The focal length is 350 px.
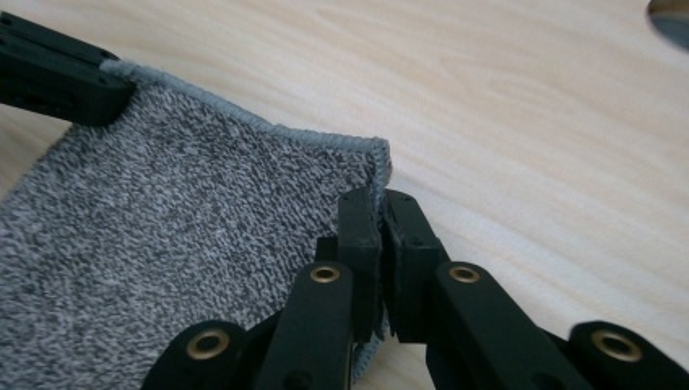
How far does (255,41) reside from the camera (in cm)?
18.6

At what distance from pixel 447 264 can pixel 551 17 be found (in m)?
0.17

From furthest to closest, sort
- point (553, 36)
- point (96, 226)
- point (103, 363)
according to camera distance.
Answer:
point (553, 36)
point (96, 226)
point (103, 363)

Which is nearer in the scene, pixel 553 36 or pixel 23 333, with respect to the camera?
pixel 23 333

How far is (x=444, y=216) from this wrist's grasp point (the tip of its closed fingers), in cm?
4.0

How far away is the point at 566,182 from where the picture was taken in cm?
14.1

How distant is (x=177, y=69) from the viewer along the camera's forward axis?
181 millimetres

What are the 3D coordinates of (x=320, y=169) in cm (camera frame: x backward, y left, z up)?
(-11.3, 0.7, 0.8)

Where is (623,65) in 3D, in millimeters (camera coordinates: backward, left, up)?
(-165, -131, 61)

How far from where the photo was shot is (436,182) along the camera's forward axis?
0.475 ft

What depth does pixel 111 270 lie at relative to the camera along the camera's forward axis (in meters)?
0.11

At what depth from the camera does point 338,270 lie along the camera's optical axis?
0.07m

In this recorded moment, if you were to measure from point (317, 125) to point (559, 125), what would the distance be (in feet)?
0.35

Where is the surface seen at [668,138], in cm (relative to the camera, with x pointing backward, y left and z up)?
(-14.7, -13.6, 2.3)

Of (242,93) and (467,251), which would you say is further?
(242,93)

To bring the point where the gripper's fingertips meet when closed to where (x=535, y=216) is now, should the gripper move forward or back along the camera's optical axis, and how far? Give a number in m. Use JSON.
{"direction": "forward", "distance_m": 0.024}

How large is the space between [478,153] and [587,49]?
84 mm

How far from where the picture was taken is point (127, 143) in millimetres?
127

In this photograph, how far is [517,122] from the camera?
15.5 cm

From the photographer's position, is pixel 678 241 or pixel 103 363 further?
pixel 678 241

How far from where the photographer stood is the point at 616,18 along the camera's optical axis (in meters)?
0.18

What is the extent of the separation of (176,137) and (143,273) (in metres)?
0.05

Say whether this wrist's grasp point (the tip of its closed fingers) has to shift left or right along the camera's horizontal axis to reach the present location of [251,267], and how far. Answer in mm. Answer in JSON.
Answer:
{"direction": "left", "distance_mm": 36}

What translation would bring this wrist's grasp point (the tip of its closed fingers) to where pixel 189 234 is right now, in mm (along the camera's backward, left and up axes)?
(-2, 59, -6)

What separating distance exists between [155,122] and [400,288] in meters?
0.10

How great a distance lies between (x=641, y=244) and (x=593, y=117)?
5.7 cm

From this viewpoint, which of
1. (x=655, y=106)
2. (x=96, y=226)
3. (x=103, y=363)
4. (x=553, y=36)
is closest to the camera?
(x=103, y=363)
